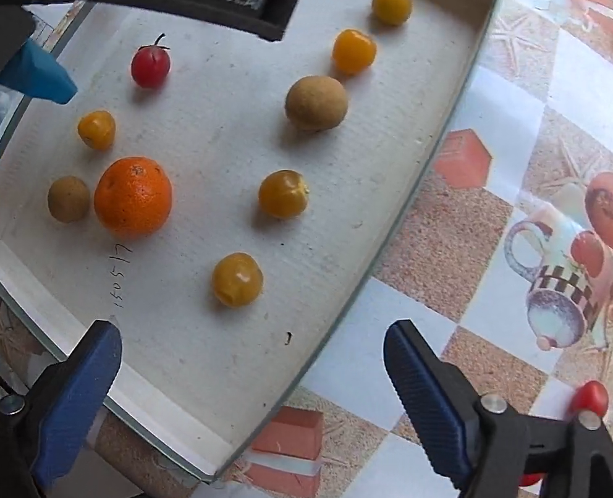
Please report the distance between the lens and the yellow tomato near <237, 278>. About 16.1 centimetres from the camera.
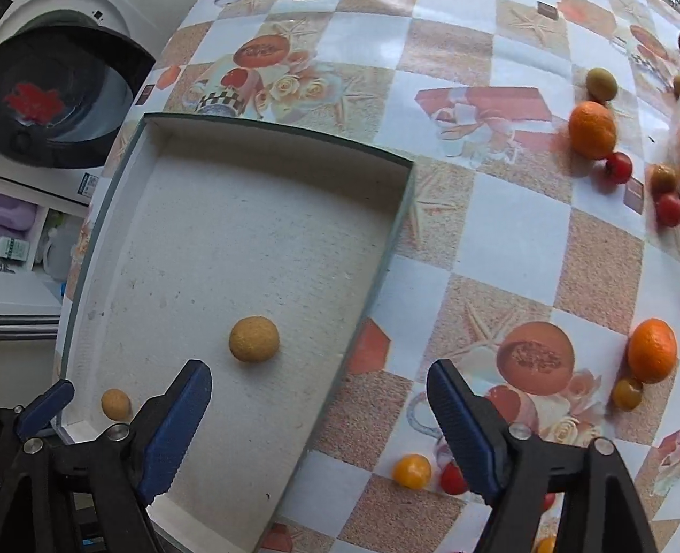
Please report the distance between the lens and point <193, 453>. About 19.2 centimetres from the camera.
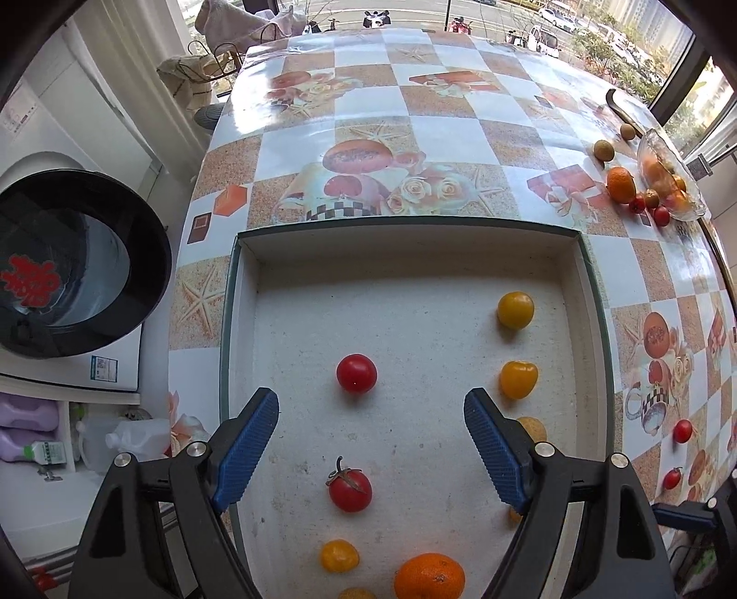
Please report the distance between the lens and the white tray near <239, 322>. About 14.3 centimetres from the camera.
